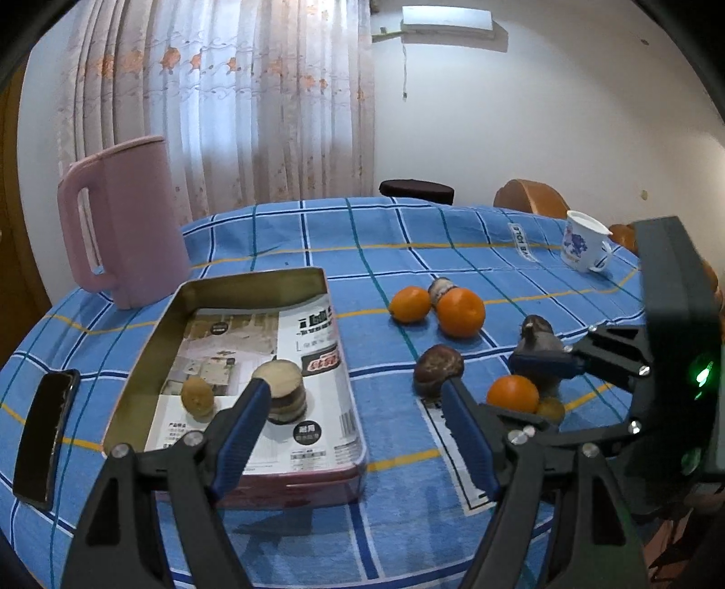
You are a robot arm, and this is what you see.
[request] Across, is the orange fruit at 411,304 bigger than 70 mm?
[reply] no
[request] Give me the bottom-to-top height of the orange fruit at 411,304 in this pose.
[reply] I'd say 28 mm.
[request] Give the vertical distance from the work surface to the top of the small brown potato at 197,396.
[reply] Its top is 26 mm up.
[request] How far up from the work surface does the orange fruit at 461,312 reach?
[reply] It stands 38 mm high.
